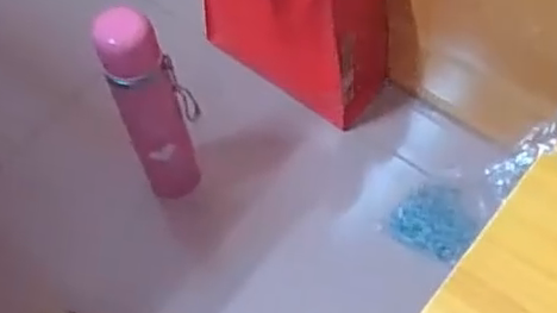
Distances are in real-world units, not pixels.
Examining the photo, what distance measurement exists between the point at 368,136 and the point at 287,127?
0.378 feet

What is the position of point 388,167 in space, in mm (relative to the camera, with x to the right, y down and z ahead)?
(152, 15, 1051)

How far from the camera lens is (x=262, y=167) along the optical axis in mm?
986

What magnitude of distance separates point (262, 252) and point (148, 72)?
0.934 ft

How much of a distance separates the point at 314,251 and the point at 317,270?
0.025 m

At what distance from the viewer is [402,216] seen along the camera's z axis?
934mm

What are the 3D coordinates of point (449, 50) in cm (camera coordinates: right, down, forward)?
(20.5, -12.6, 92.6)

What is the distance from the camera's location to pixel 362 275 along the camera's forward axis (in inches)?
39.37

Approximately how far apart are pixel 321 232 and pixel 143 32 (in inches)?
14.09

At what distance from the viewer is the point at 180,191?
937 millimetres

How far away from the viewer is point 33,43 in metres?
1.408

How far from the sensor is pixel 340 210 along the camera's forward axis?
39.65 inches

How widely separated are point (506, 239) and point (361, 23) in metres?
0.582

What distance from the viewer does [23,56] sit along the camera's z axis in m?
1.412

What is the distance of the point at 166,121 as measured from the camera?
886 millimetres

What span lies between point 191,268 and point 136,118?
0.199 m

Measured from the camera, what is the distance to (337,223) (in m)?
1.003

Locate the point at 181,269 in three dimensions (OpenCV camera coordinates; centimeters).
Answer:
(-11.7, 13.8, 93.1)
